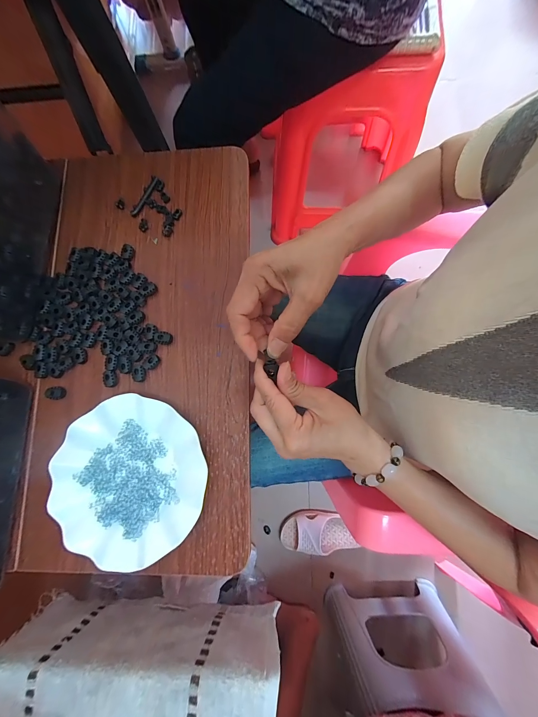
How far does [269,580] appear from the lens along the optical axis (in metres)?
0.735

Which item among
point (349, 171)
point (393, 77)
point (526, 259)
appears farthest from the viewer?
point (349, 171)

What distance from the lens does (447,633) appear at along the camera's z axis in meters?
0.581

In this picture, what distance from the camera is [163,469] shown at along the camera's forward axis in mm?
329

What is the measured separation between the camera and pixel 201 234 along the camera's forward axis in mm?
380

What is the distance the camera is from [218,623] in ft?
1.294

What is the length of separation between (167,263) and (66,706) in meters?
0.556

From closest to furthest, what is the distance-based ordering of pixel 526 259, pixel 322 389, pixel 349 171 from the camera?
pixel 526 259
pixel 322 389
pixel 349 171

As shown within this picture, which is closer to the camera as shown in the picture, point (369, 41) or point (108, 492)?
point (108, 492)

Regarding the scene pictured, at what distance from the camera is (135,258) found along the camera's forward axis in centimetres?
38.2

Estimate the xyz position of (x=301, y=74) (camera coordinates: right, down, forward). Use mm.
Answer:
(60, -521, 492)

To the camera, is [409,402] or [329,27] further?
[329,27]

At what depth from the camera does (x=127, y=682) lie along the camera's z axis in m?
0.317

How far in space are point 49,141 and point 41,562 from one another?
593 millimetres

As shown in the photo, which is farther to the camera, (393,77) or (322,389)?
(393,77)

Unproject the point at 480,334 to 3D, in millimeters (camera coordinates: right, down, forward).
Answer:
(151, -17, 192)

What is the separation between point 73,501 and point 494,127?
53.9cm

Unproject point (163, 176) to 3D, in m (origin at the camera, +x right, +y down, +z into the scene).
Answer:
(-0.155, -0.268, 0.394)

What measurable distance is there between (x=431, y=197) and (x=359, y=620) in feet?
2.774

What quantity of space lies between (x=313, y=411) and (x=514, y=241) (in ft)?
0.620

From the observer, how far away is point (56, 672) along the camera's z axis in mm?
322

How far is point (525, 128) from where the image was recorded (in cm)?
18.0

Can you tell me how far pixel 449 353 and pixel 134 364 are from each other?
1.142 feet
